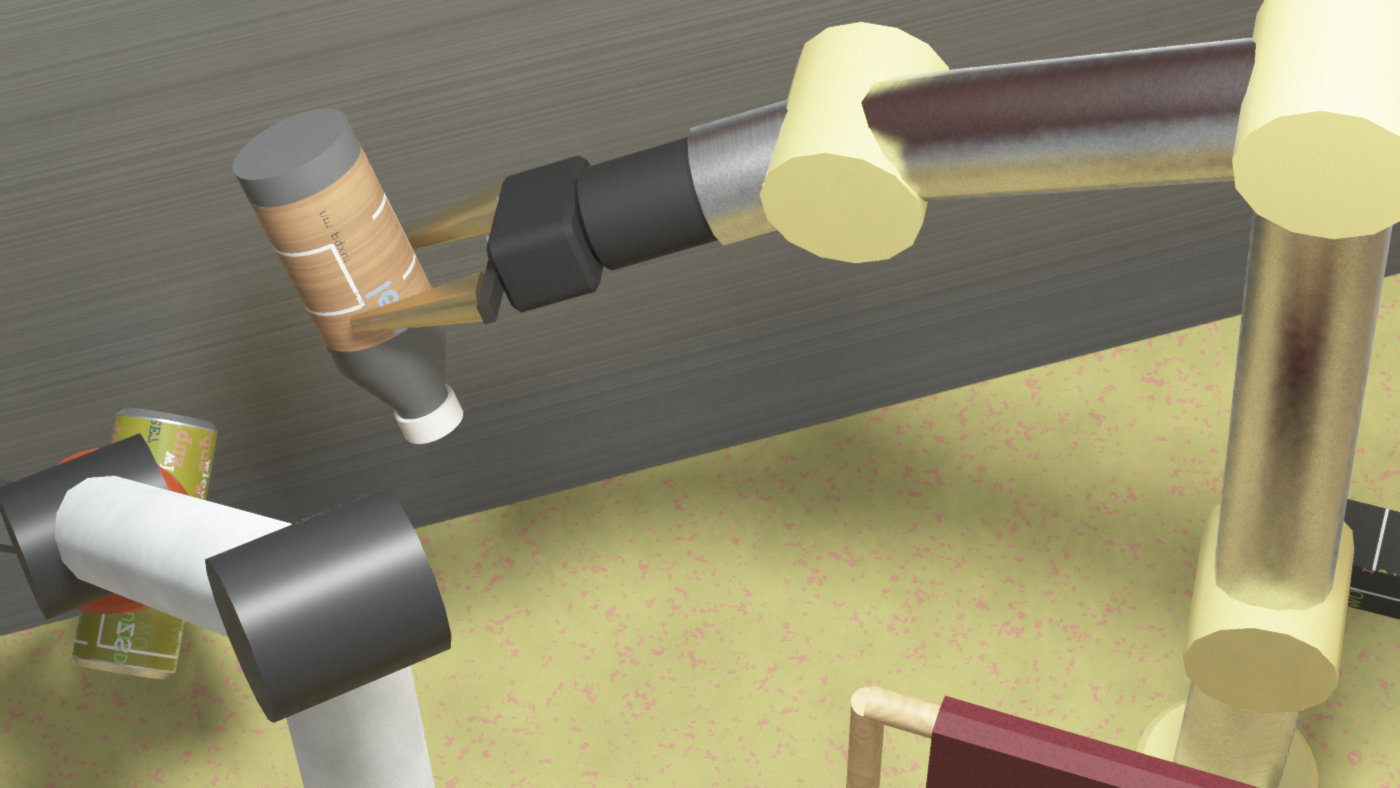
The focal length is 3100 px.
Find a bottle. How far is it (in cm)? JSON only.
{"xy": [348, 262], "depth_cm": 139.2}
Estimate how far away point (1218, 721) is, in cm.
151.3
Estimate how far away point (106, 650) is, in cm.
156.6
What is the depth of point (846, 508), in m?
1.734
